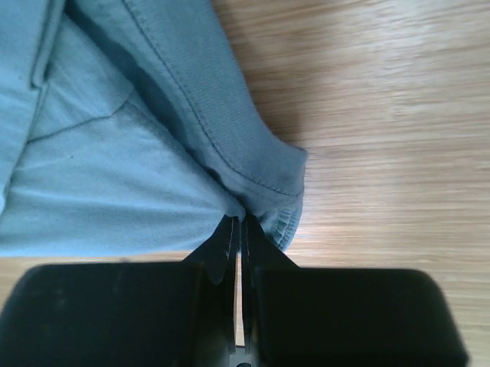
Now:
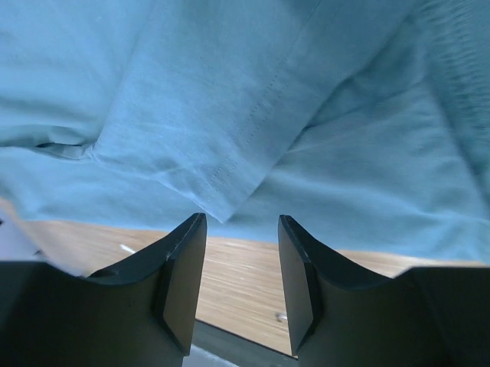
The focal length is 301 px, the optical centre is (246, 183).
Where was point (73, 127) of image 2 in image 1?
out of view
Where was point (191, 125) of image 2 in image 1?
out of view
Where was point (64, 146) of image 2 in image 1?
out of view
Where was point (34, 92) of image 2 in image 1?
out of view
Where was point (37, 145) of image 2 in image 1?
out of view
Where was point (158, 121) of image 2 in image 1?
out of view
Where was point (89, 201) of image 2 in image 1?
out of view
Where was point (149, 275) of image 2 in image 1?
on the gripper
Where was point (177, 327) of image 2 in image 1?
on the gripper
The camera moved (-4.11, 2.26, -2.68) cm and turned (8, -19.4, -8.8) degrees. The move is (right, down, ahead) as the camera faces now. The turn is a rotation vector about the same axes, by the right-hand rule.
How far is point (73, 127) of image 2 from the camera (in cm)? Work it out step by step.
Match in image 1: out of view, so can't triangulate
Depth by eye ~ 26.9 cm
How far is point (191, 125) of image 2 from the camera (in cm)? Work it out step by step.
Match in image 1: out of view, so can't triangulate
Depth by eye ~ 19.1 cm
